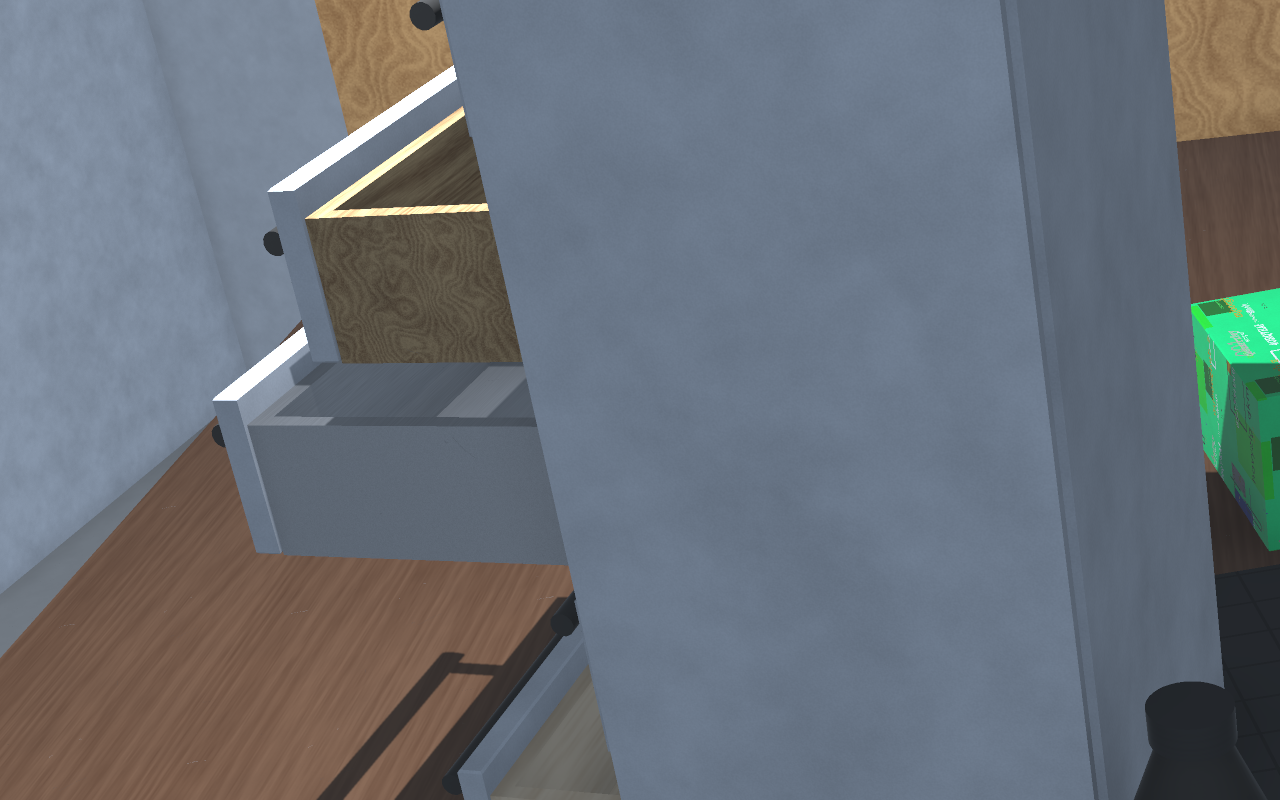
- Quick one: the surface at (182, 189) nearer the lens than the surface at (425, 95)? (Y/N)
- N
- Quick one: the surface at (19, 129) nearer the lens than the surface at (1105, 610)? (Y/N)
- N
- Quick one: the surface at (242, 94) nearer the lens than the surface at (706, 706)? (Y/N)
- N
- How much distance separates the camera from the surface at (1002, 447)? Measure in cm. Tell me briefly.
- Close to 71cm.
